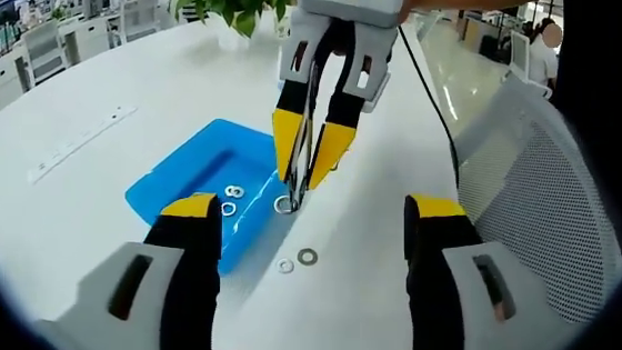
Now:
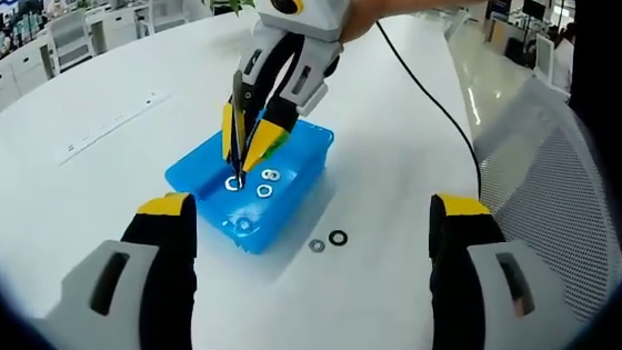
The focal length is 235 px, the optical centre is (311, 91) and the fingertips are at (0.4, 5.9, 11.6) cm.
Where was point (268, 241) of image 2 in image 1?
[235, 262]
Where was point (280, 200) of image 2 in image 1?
[248, 218]
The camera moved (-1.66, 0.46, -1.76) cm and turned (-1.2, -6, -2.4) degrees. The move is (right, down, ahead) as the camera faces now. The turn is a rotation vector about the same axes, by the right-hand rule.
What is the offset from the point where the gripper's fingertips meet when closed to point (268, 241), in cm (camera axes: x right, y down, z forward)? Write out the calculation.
Match in image 1: (235, 262)
Lens distortion: too large to triangulate
Estimated depth ~ 19.1 cm
Right of the camera ~ -4.1 cm
Down from the camera ~ 14.5 cm
From the fingertips = (right, down, depth) - fingertips = (-4.1, 14.5, 19.1) - (0.4, 5.9, 11.6) = (-4.5, 8.6, 7.5) cm
Between the fingers? no
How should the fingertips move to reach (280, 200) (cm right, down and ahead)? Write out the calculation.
Match in image 1: (248, 218)
Lens distortion: too large to triangulate
Estimated depth ~ 19.2 cm
Right of the camera ~ -2.7 cm
Down from the camera ~ 9.7 cm
From the fingertips = (right, down, depth) - fingertips = (-2.7, 9.7, 19.2) - (0.4, 5.9, 11.6) = (-3.1, 3.8, 7.6) cm
Between the fingers? no
